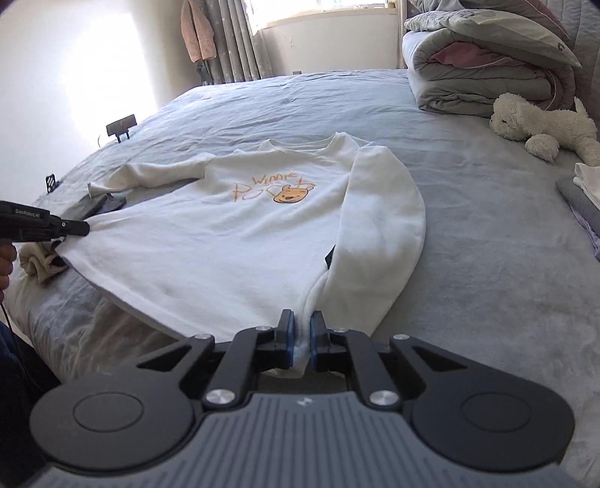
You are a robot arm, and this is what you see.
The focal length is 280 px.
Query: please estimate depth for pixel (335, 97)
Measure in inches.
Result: 34.3 inches
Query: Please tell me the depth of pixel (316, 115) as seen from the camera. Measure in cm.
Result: 71.8 centimeters
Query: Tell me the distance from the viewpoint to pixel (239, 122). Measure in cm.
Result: 79.9 centimeters
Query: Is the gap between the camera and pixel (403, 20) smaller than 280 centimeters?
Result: Yes
